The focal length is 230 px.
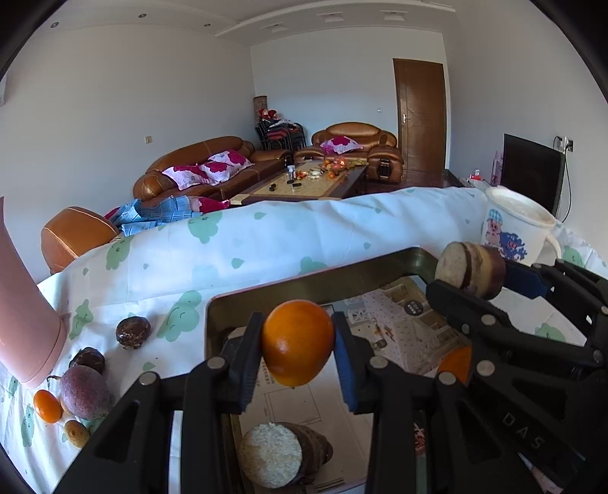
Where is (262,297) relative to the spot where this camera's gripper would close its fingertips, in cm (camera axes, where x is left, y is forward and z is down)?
(2.8, 5.4, -0.5)

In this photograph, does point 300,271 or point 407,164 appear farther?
point 407,164

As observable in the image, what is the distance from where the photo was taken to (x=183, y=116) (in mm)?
2408

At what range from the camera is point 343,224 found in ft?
0.846

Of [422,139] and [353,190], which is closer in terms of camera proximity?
[353,190]

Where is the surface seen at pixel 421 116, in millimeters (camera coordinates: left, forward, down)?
(-2155, 3040, -2492)

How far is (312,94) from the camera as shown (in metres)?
3.391

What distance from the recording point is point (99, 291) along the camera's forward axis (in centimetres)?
22.4

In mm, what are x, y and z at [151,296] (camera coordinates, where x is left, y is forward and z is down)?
(170, 232, 42)

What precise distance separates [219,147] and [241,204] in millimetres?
1910

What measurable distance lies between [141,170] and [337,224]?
9.016 feet

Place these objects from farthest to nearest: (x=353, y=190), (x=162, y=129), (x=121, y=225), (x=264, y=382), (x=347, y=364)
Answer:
(x=162, y=129) → (x=353, y=190) → (x=121, y=225) → (x=264, y=382) → (x=347, y=364)

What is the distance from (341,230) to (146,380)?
23.1 centimetres

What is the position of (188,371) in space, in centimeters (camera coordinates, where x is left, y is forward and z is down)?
(9.2, 16.5, 9.3)

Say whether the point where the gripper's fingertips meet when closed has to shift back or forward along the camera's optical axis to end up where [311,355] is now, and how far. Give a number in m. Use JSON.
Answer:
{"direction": "back", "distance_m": 0.038}

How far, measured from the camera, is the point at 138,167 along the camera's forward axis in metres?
2.014

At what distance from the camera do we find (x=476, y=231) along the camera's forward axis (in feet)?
0.826

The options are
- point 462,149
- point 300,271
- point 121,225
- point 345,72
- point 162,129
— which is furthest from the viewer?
point 345,72

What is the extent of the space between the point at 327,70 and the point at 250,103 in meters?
1.544

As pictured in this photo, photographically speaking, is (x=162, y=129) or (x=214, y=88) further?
(x=214, y=88)

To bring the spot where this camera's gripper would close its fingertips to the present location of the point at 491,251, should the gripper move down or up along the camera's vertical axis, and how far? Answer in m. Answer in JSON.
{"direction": "up", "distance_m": 0.040}

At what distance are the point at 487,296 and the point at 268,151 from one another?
11.664ft

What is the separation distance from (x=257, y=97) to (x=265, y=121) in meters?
0.800

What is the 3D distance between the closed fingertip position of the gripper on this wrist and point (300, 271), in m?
0.120

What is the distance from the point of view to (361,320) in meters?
0.194

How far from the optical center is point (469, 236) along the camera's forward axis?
250 millimetres

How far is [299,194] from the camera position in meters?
1.457
